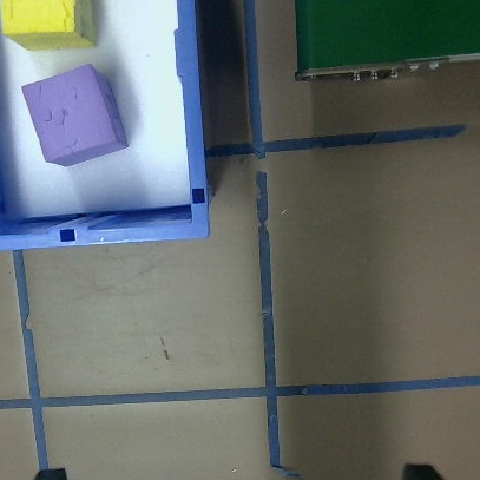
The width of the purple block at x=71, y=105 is seven centimetres.
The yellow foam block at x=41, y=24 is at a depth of forty-one centimetres.
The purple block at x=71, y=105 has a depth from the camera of forty-two centimetres.
